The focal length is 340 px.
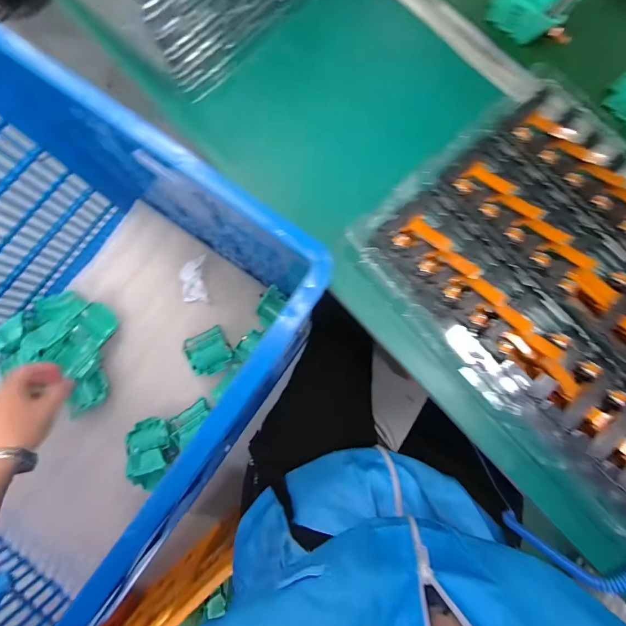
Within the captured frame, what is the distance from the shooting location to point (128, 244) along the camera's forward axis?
677 mm

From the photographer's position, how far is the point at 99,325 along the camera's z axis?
65.6 centimetres

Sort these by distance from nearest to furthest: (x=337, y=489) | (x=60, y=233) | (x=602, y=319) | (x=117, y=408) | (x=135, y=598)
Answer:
1. (x=602, y=319)
2. (x=337, y=489)
3. (x=60, y=233)
4. (x=117, y=408)
5. (x=135, y=598)

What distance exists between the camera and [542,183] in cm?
32.3

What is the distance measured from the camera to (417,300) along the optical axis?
33.5 cm

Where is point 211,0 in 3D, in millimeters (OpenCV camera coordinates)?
(-99, -306, 319)

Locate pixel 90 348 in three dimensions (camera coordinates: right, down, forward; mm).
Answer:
(-410, 63, 643)

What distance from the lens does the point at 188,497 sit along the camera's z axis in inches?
25.06

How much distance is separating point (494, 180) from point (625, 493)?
0.292 m

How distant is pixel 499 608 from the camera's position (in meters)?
0.222

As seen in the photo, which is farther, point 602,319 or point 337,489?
point 337,489

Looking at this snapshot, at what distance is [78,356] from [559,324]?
0.728 m

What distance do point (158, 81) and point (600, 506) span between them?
61.4cm

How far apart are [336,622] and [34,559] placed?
0.682 m

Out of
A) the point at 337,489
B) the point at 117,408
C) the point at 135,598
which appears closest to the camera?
the point at 337,489

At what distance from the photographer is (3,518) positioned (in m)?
0.625

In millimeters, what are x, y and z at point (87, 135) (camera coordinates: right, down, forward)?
(-358, -283, 532)

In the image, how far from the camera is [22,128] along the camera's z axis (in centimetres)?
46.3

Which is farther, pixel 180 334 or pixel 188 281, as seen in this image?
pixel 180 334

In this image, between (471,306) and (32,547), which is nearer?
(471,306)

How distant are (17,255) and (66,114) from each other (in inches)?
9.65

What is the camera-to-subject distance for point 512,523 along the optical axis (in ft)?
1.372

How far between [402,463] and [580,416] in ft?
0.704
